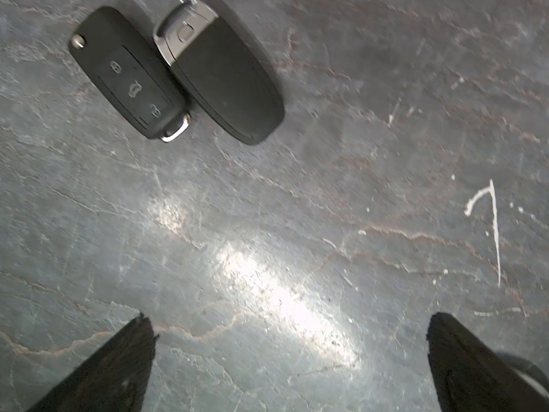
<question>Check whether the width of the black flip key fob at pixel x=117, y=58 is under 80 mm.
A) Yes B) No</question>
<answer>A</answer>
<question>the depth at the black flip key fob at pixel x=117, y=58?
A) 154 mm B) 642 mm C) 315 mm</question>
<answer>A</answer>
